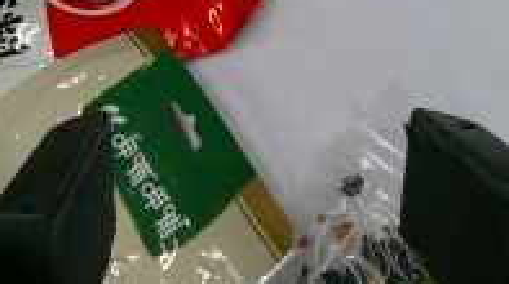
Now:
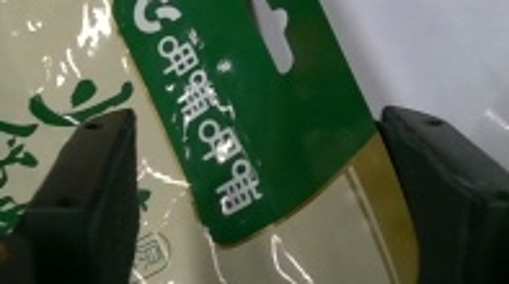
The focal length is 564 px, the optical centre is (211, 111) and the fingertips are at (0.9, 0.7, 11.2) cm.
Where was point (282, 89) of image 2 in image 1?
[194, 160]
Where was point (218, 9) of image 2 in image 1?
[150, 116]
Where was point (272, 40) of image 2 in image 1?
[186, 132]
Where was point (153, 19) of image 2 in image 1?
[108, 124]
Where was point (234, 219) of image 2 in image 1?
[167, 240]
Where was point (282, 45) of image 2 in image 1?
[193, 135]
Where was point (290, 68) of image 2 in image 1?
[199, 148]
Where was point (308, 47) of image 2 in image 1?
[210, 135]
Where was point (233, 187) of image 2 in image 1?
[165, 221]
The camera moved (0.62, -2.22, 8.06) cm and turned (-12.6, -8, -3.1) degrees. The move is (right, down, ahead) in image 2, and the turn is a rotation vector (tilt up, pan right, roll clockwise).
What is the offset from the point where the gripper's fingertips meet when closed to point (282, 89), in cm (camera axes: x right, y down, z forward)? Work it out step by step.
Match in image 1: (194, 160)
Lens distortion: small
Without the rotation = (194, 160) rotated by (12.6, 8, 3.1) degrees = (274, 36)
Parallax in y = 36 − 89 = -53 px
Pixels from centre = 36 − 111 = -75 px
Depth = (focal length × move down − pixels from centre × move ahead) / parallax = (564 × (-2.22) − (-75) × 8.06) / (-53) = (-1252.08 − (-604.5)) / (-53) = -647.58 / (-53) = 12.2 cm
Right of the camera = (x − centre x) × depth / focal length = (282 − 211) × 12.2 / 564 = 1.5 cm
Down from the camera = (y − centre y) × depth / focal length = (89 − 111) × 12.2 / 564 = -0.5 cm
From the fingertips = (right, down, depth) − fingertips = (1.5, -0.5, 12.2) − (0.9, 0.7, 11.2) = (0.6, -1.2, 1.0) cm
Between the fingers? maybe
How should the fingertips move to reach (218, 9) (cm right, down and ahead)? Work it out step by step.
Match in image 1: (150, 116)
Lens distortion: small, but the parallax is too slight for a reliable depth
Estimated depth ≈ 13.4 cm
Right of the camera = (x − centre x) × depth / focal length = (218 − 211) × 13.4 / 564 = 0.2 cm
Down from the camera = (y − centre y) × depth / focal length = (9 − 111) × 13.4 / 564 = -2.4 cm
From the fingertips = (right, down, depth) − fingertips = (0.2, -2.4, 13.4) − (0.9, 0.7, 11.2) = (-0.7, -3.1, 2.2) cm
Between the fingers? no
